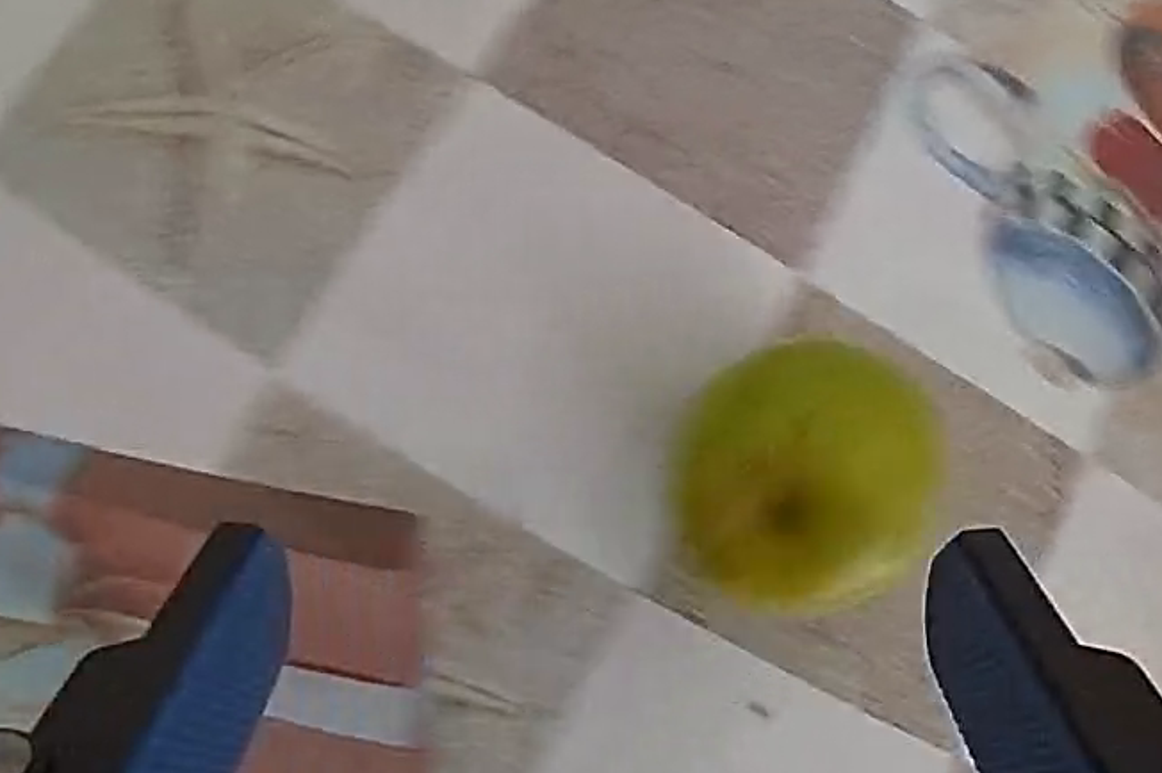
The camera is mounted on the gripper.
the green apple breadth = 0.042 m
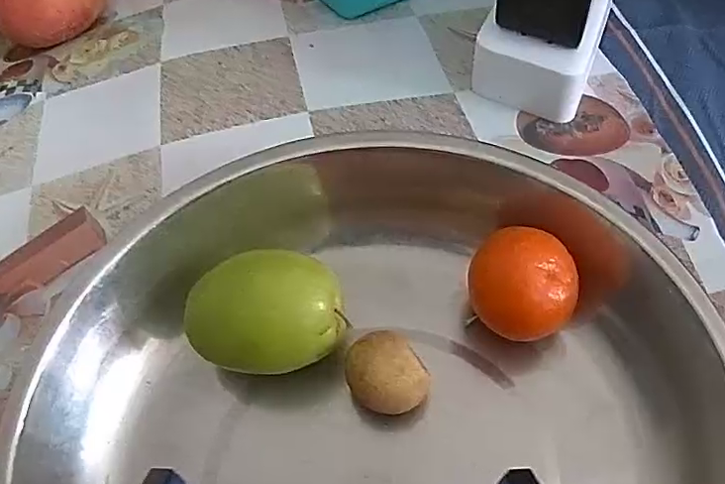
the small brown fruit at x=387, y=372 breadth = 0.024 m
